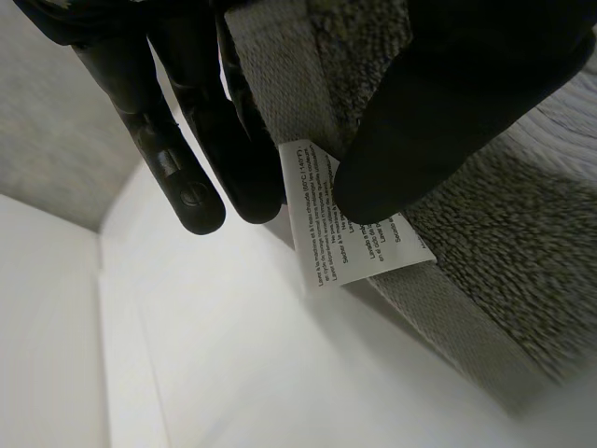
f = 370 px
camera depth of the surface at 125,305: 43.4cm.
camera-nearest of the surface at 38,113 and the surface at 159,363: The surface at 159,363.
closest between the surface at 101,431 and the surface at 202,364: The surface at 202,364.
depth of the surface at 2,243: 48.7cm.
